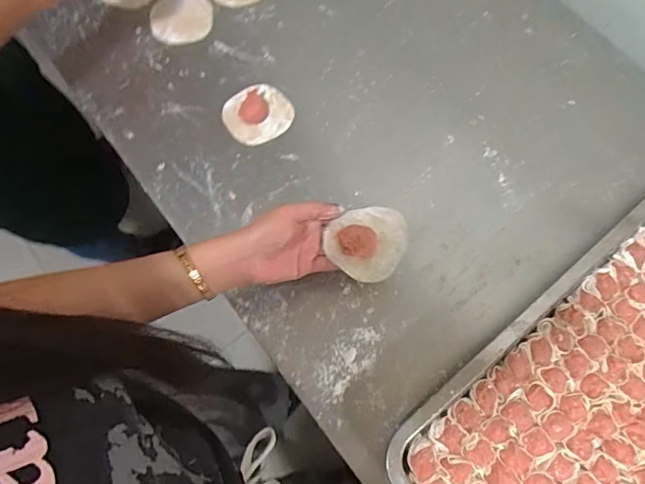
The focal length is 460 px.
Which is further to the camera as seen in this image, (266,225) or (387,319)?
(387,319)

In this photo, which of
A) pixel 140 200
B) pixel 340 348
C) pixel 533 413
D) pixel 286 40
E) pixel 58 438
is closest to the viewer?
pixel 58 438

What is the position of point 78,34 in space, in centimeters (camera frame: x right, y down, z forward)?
(-32.9, -28.1, 65.4)

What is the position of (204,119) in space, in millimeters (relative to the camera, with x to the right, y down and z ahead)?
(-151, -158, 610)

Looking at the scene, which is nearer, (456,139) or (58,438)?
(58,438)

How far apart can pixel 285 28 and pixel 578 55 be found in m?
0.399

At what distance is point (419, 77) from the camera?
59.6 cm

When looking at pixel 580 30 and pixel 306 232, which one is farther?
pixel 580 30

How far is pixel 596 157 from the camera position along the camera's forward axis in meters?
0.541

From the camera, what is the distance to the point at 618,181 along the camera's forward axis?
1.726 feet

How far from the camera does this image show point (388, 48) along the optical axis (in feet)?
1.987

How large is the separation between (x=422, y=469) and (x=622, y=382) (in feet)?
0.723

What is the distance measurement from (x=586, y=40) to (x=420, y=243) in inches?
14.77

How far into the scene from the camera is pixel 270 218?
0.438 metres

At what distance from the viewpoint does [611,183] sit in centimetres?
52.7

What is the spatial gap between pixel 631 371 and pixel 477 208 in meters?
0.235

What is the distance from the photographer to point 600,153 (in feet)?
1.776

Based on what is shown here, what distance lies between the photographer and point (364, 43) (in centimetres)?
61.4

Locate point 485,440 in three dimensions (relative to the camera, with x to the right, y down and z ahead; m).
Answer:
(0.158, 0.193, 0.430)

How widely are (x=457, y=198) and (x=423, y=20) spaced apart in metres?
0.266

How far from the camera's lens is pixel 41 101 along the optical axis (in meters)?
0.753

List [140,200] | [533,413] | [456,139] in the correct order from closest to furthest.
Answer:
[533,413], [456,139], [140,200]

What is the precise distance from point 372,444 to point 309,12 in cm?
56.1
